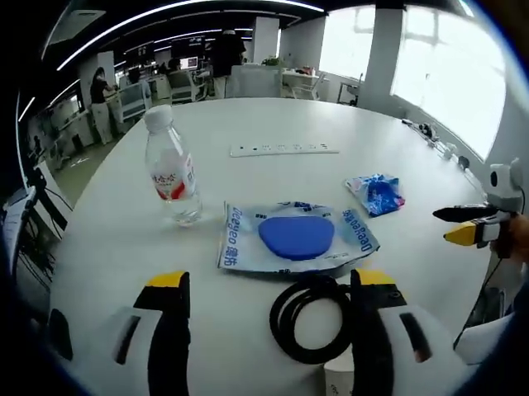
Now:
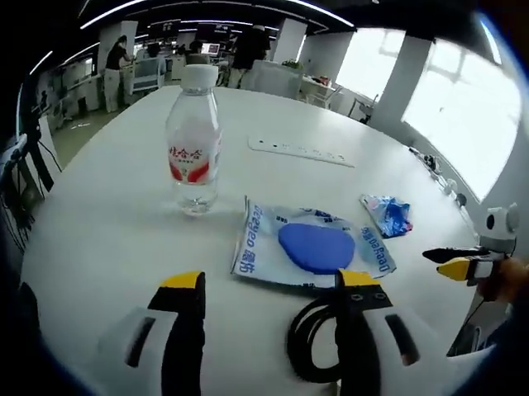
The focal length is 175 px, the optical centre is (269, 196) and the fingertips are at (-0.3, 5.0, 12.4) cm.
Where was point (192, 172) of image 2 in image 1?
[173, 192]
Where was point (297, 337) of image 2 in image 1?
[283, 321]
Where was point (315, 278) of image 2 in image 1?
[292, 264]
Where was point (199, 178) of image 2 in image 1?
[179, 195]
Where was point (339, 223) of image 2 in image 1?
[319, 211]
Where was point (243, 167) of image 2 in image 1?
[225, 176]
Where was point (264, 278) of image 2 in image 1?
[246, 268]
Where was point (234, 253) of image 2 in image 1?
[218, 251]
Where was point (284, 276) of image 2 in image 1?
[264, 265]
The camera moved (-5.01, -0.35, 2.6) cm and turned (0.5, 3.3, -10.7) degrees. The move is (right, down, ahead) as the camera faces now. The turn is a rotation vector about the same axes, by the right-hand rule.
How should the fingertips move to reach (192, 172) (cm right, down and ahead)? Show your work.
Match in image 1: (173, 192)
Lens distortion: too large to triangulate
Estimated depth ≈ 15.8 cm
Right of the camera ≈ -7.6 cm
Down from the camera ≈ -2.3 cm
Offset = (right, down, depth) - fingertips = (-7.6, -2.3, 15.8) - (-0.3, 5.0, 12.4) = (-7.3, -7.3, 3.4) cm
If I closed now, would that point be between the fingertips? no
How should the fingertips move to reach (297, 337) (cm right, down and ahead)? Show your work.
Match in image 1: (283, 321)
Lens distortion: too large to triangulate
Estimated depth ≈ 13.1 cm
Right of the camera ≈ 2.8 cm
Down from the camera ≈ 14.2 cm
Offset = (right, down, depth) - fingertips = (2.8, 14.2, 13.1) - (-0.3, 5.0, 12.4) = (3.1, 9.2, 0.7) cm
If I closed now, would that point be between the fingertips? no
